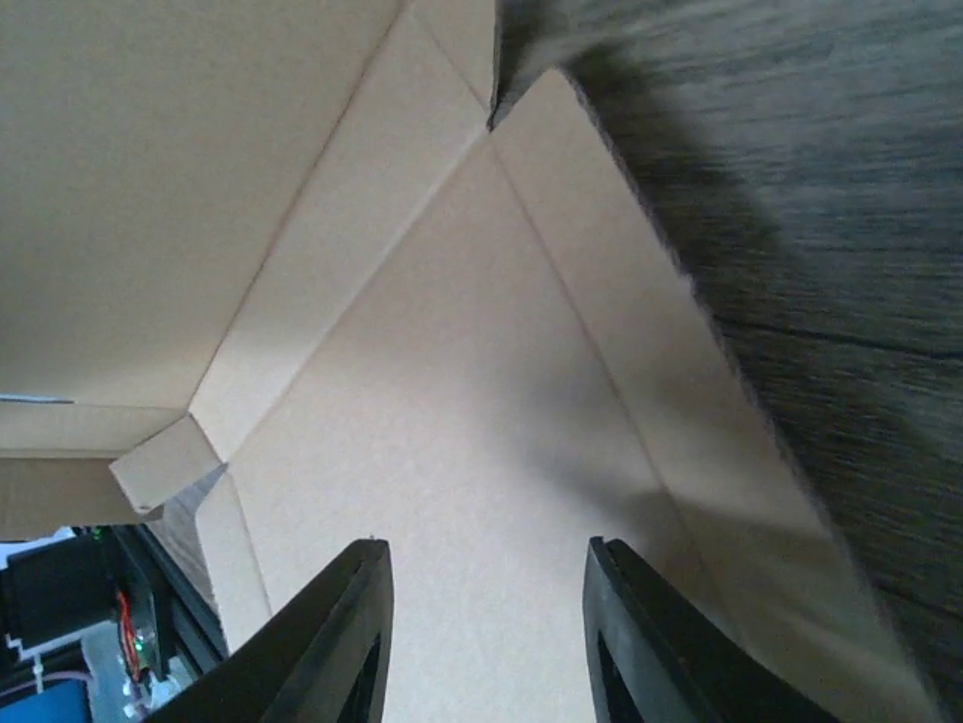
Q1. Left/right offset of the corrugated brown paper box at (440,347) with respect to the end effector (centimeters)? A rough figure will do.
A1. Roughly 1 cm to the left for the corrugated brown paper box at (440,347).

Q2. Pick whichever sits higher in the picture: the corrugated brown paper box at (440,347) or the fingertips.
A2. The corrugated brown paper box at (440,347) is higher in the picture.

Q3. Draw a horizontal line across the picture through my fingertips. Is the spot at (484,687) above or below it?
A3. In the picture, the spot at (484,687) is below the fingertips.

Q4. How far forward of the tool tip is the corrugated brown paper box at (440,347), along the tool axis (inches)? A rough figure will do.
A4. 2 in in the pointing direction.

